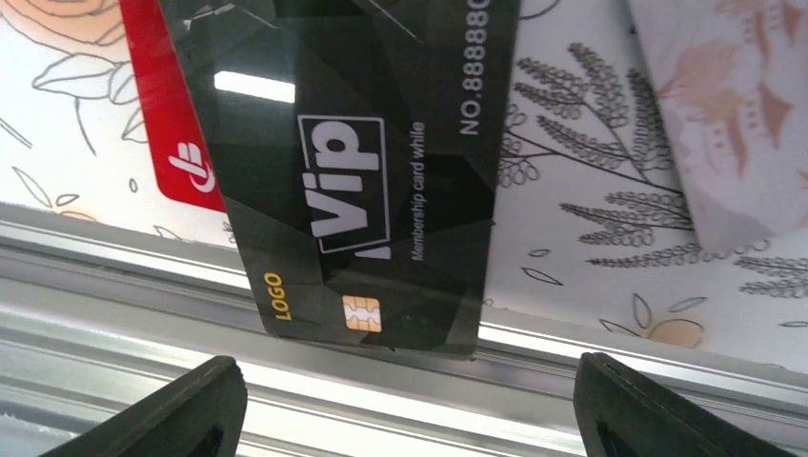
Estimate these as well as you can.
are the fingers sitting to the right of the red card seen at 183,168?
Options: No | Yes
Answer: Yes
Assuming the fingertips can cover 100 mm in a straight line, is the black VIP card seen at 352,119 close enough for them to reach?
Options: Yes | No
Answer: Yes
